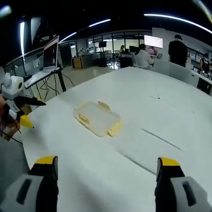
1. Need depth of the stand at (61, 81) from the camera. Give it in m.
about 0.78 m
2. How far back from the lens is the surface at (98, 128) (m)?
about 0.29 m
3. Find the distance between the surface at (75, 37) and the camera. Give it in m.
about 4.39 m
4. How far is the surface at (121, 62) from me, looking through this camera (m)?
about 3.65 m
